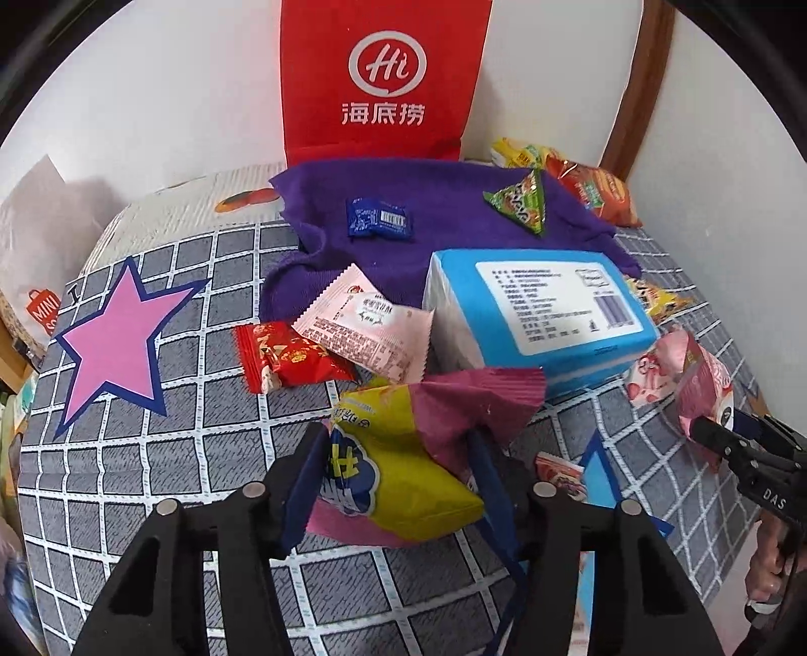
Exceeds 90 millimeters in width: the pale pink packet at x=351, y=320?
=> No
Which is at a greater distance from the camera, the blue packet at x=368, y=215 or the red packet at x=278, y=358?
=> The blue packet
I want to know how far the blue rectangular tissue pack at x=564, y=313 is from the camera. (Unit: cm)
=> Roughly 15.5 centimeters
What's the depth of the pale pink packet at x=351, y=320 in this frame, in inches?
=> Roughly 6.6 inches
